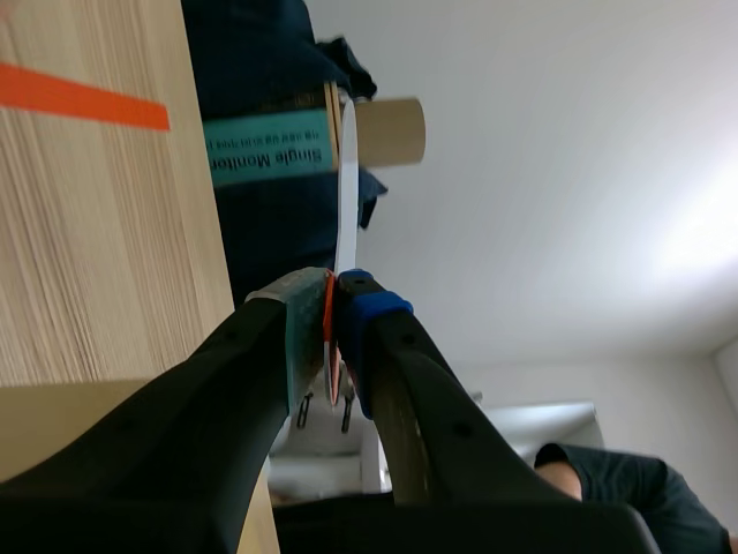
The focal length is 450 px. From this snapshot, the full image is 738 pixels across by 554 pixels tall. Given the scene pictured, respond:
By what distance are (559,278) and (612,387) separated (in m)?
1.029

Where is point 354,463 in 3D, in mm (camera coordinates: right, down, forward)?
(-105, 914, 2178)

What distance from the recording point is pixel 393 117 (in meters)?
0.510

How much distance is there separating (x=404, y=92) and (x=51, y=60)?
30.42 inches

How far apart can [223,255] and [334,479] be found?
1.996 meters

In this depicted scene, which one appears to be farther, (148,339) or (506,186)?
(506,186)

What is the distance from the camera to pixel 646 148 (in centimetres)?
104.8

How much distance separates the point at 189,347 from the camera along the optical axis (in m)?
0.343

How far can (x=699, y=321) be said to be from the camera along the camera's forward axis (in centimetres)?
187.5

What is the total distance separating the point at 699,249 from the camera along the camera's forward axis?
1412 millimetres

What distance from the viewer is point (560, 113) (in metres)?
0.963

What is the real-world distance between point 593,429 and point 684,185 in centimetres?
151.5

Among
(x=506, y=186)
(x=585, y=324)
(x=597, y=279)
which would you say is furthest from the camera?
(x=585, y=324)

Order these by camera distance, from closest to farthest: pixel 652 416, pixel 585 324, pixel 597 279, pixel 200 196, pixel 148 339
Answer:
1. pixel 148 339
2. pixel 200 196
3. pixel 597 279
4. pixel 585 324
5. pixel 652 416

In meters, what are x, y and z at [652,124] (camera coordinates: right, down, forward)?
(0.610, -0.333, 0.985)

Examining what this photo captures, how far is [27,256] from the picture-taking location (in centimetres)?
20.2

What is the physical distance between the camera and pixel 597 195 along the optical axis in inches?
46.88

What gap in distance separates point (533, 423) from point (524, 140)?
1.797 m

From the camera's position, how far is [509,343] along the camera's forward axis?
2.051 m

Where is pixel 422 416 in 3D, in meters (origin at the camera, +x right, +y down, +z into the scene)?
(0.007, 0.022, 0.069)

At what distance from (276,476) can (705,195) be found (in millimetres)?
2038

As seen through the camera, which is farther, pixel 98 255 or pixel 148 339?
pixel 148 339
